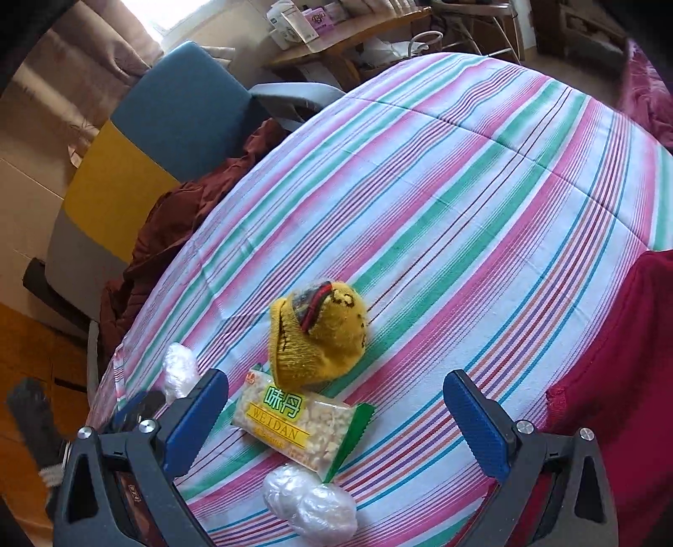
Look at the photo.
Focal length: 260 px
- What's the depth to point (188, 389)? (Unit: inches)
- The z-distance from the camera to point (188, 389) is 8.7 inches.
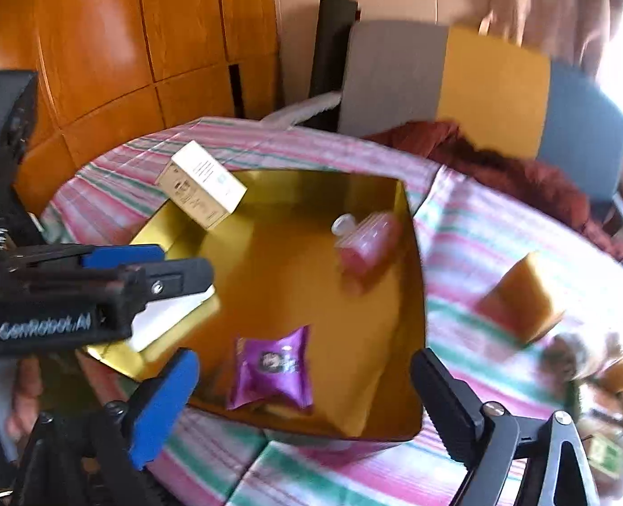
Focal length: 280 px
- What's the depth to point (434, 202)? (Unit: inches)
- The z-distance from the camera to point (434, 202) is 14.4 inches.
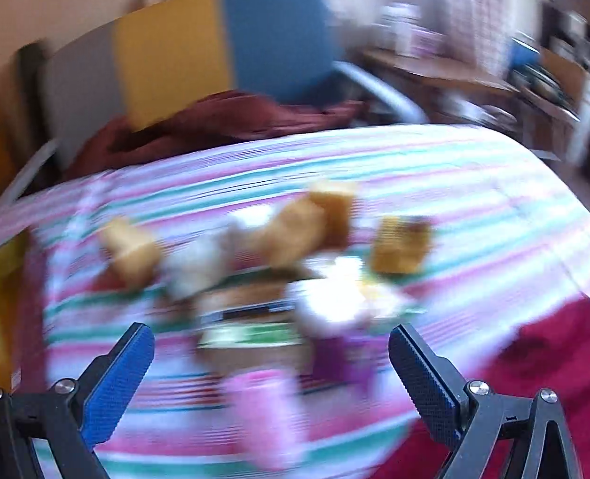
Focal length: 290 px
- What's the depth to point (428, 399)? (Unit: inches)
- The z-distance from the camera to point (428, 399) is 2.9 inches.
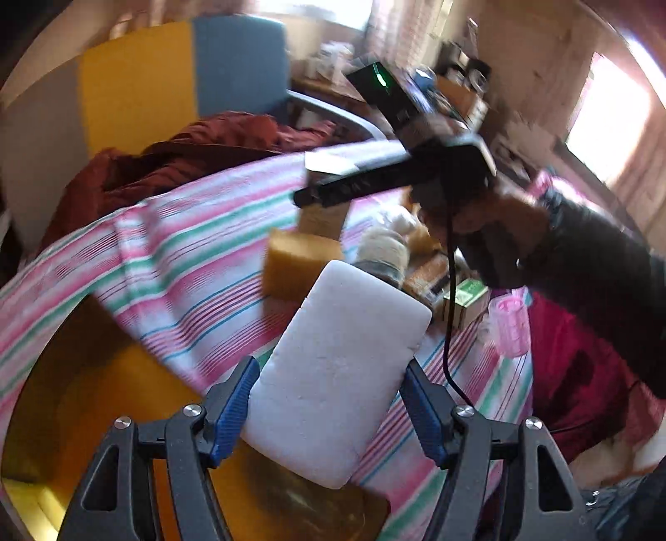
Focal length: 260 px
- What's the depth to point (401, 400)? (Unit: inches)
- The z-distance from the camera to point (401, 400) is 7.9 inches.
